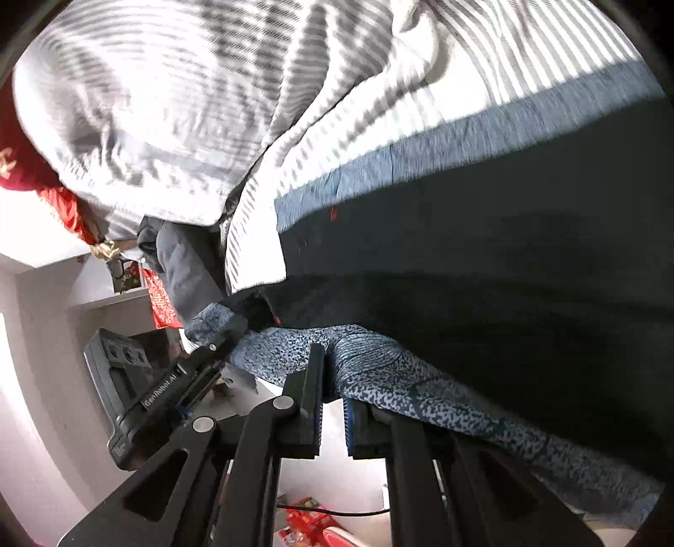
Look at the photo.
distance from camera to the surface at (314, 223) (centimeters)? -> Around 30.1 cm.
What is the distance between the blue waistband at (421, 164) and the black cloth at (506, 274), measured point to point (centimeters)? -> ~11.3 cm
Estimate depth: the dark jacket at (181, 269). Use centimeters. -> The depth is 62.6 cm.
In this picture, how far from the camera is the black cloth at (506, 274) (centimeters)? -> 15.4 cm, roughly.
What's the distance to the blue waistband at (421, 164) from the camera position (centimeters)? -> Its depth is about 19.5 cm.
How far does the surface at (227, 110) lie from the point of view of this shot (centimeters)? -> It's roughly 27.5 cm from the lens.
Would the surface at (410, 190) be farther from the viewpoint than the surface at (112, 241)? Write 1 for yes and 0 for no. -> 0
